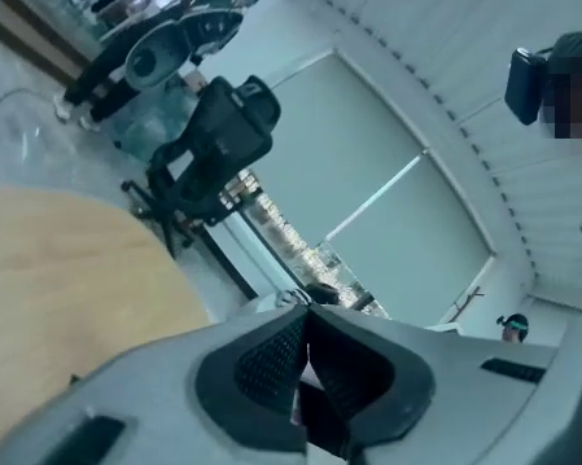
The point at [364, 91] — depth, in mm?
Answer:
~1809 mm
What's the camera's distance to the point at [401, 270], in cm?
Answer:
~185.2 cm
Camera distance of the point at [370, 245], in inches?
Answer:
~73.5 in
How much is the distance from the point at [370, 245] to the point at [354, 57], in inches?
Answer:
~83.4 in
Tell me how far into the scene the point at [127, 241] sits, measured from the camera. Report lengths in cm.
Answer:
~39.9 cm
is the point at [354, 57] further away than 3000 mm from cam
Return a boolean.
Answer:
False
